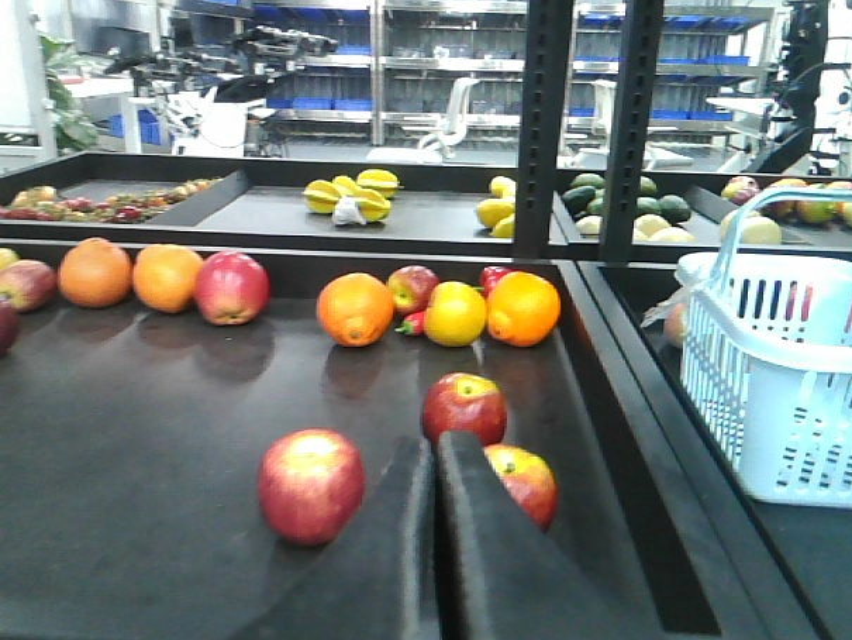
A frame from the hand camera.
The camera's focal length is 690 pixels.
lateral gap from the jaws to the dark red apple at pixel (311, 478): left: 8.1 cm
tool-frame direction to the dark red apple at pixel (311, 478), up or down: down
